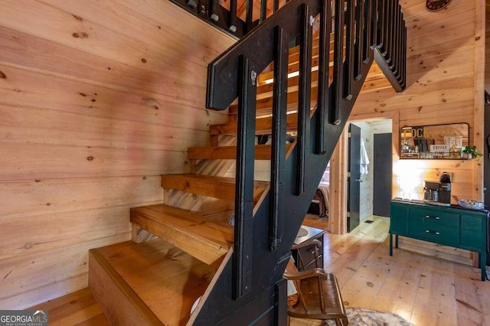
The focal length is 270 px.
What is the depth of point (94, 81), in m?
2.03
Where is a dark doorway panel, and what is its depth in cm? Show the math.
Position in the image: (354, 177)
Endpoints: (352, 229), (354, 125)
Size in the image = √((354 - 352)² + (229 - 125)²) = 104 px
Actual size ≈ 184.4 cm
Distance from the camera = focal length · actual size / size in the image = 270 · 184.4 / 104 = 478.7 cm
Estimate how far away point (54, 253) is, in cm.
190.7
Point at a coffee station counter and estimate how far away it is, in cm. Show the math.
Position in the image: (440, 226)
Endpoints: (390, 213), (486, 238)
Size in the image = √((486 - 390)² + (238 - 213)²) = 99 px
Actual size ≈ 122.2 cm
Distance from the camera = focal length · actual size / size in the image = 270 · 122.2 / 99 = 333.3 cm
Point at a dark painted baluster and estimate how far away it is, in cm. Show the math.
Position in the image: (244, 179)
Endpoints: (240, 296), (246, 60)
Size in the image = √((246 - 240)² + (296 - 60)²) = 236 px
Actual size ≈ 120.1 cm
Distance from the camera = focal length · actual size / size in the image = 270 · 120.1 / 236 = 137.4 cm
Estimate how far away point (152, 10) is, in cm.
228.0
